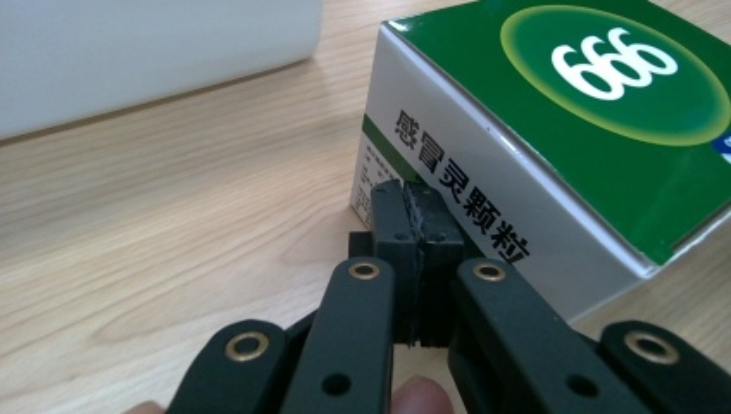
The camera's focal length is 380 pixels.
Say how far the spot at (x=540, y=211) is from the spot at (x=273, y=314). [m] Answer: around 0.086 m
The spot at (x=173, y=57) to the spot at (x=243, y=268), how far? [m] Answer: around 0.095 m
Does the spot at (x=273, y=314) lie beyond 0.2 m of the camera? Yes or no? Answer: no
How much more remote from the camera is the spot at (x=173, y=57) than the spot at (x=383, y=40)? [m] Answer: around 0.070 m
